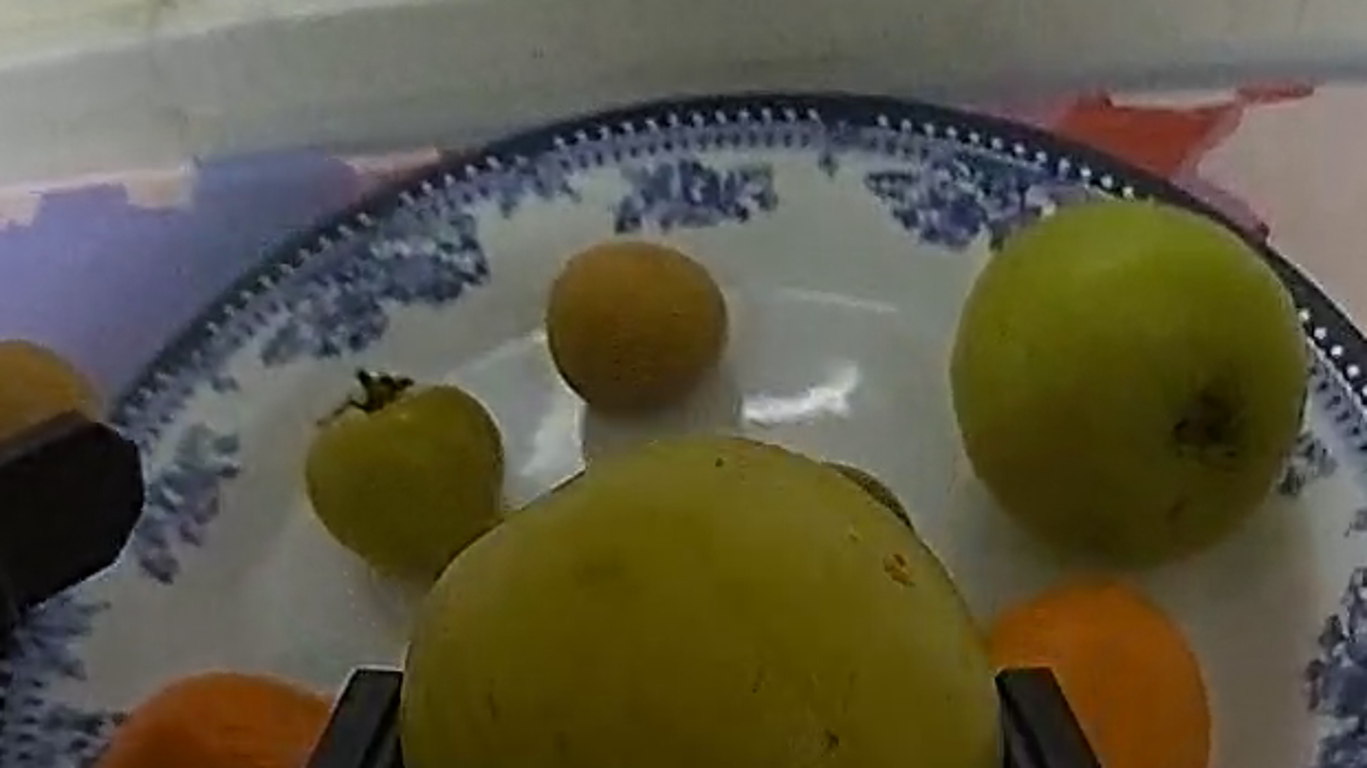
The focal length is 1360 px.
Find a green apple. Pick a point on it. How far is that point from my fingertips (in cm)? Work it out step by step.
Where the fingertips would meet: pixel (711, 708), depth: about 12.9 cm
Green apple: pixel (1128, 379), depth: about 16.2 cm
Forward = object depth - fingertip depth = 16.2 - 12.9 = 3.3 cm
Right of the fingertips: about 5.2 cm
Down from the fingertips: about -3.1 cm
Straight-line distance = sqrt(forward^2 + right^2 + down^2) = sqrt(3.3^2 + 5.2^2 + (-3.1)^2) = 6.9 cm
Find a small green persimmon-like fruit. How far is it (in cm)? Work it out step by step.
Location: (408, 474)
Edge pixels: (342, 547), (471, 397)
Apparent size = sqrt((471 - 342)^2 + (547 - 397)^2) = 198 px
Actual size: about 3.0 cm
Distance from the camera = focal length * actual size / apparent size = 1360 * 3.0 / 198 = 20.6 cm
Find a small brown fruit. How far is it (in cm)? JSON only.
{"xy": [639, 324], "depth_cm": 20.9}
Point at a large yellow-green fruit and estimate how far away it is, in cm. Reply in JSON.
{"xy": [705, 738], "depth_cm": 9.0}
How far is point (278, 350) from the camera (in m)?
0.228
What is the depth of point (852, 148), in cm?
24.2
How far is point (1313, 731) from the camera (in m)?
0.157
